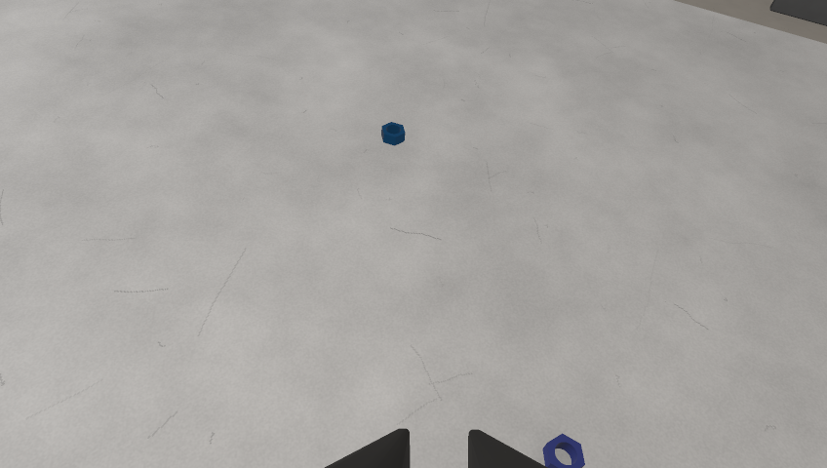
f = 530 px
Moving straight along its axis, the tool tip reaches the level of the nut @ column 566, row 446 after 1.8 centimetres.
Depth aside, aligning with the nut @ column 393, row 134 needs a move of 2.0 centimetres left and 9.3 centimetres up.
Given pixel column 709, row 144 and pixel column 509, row 212, the closer one to the gripper is pixel column 509, row 212.
The sideways correction needed to align the end effector with the nut @ column 566, row 446 is 3.6 centimetres right.
The Euclidean distance from the gripper fingertips to pixel column 425, row 294 is 6.2 centimetres.
